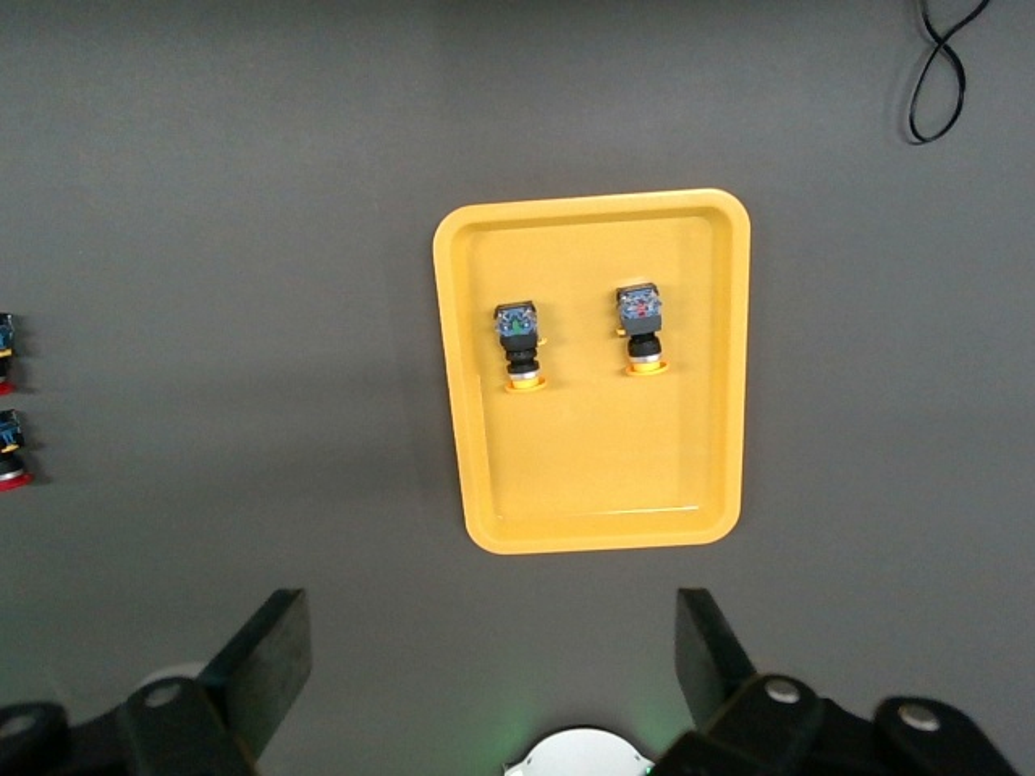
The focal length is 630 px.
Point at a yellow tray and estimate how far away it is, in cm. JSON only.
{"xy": [605, 459], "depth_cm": 61.7}
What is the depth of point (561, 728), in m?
0.728
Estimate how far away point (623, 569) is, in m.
0.657
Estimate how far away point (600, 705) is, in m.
0.715
